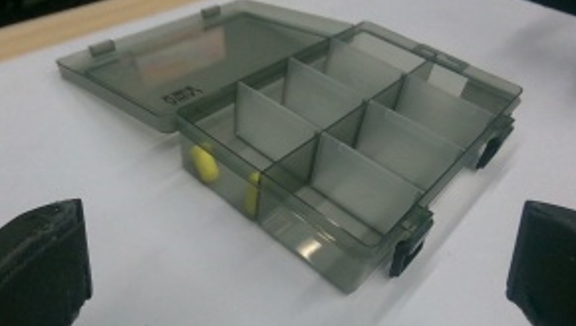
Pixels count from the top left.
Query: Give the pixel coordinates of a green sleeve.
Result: The camera can't see the green sleeve from here.
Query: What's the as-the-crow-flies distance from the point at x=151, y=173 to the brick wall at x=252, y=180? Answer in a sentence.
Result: I don't see the brick wall anywhere in the frame.
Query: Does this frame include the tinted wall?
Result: yes
